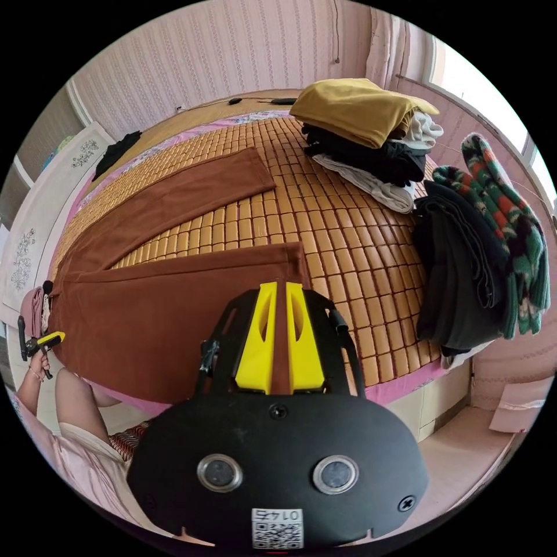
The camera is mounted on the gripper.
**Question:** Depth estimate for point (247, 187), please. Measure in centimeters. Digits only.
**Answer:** 28.1

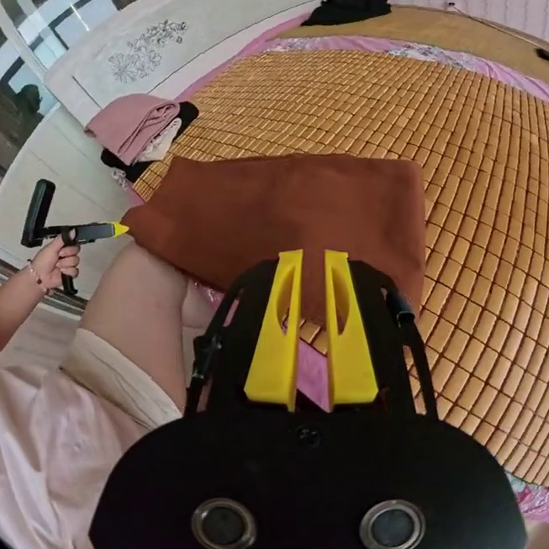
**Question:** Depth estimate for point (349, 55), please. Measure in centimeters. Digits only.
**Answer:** 54.4

